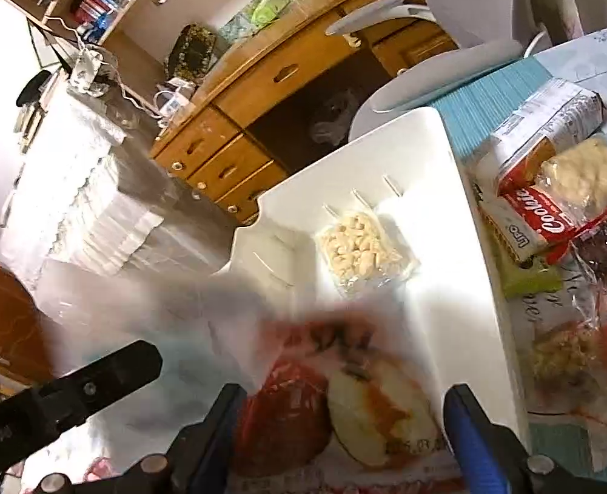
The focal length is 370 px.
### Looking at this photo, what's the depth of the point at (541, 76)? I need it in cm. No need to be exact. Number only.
34

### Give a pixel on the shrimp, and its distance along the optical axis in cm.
Not in frame

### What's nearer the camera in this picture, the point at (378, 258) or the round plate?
Not in frame

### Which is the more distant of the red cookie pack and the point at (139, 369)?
red cookie pack

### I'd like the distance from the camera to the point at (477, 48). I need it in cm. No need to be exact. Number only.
41

